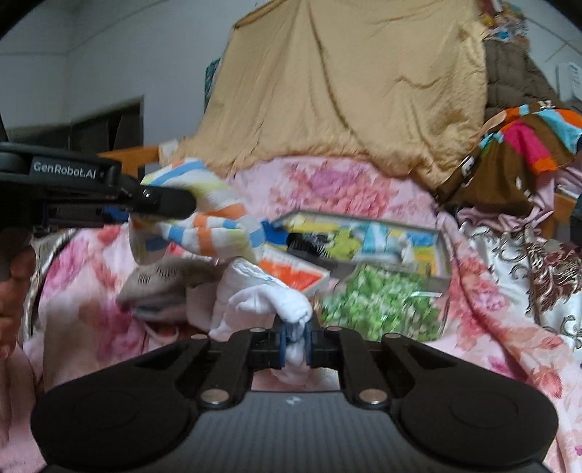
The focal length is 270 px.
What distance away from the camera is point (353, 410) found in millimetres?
51

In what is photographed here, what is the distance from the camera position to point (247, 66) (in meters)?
1.022

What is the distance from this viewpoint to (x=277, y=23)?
0.949m

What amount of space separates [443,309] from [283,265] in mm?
214

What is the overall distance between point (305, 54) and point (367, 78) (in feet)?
0.919

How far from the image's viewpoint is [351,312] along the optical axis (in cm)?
28.9

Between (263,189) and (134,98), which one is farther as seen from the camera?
(134,98)

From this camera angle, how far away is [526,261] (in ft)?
1.064

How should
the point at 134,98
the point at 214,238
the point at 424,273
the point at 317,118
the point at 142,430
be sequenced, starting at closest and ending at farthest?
the point at 142,430 < the point at 214,238 < the point at 424,273 < the point at 317,118 < the point at 134,98

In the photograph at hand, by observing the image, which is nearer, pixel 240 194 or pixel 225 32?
pixel 240 194

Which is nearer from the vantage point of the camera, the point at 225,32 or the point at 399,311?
the point at 399,311

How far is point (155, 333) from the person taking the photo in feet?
0.784

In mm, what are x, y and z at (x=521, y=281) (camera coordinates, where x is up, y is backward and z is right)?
(-47, -318, 365)

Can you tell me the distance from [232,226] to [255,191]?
576mm

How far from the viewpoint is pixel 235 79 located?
1.036m

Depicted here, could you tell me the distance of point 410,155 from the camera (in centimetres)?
66.8

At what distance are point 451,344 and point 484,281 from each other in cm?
17.1

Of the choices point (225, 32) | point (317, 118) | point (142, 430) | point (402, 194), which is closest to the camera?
point (142, 430)

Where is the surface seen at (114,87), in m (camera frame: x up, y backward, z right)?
(1.122, -1.269, -1.228)

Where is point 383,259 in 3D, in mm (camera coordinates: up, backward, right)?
(-11, -364, 125)

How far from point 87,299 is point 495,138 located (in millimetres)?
843

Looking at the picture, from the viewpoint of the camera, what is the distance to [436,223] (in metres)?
0.614

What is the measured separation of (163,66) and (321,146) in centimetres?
120.8
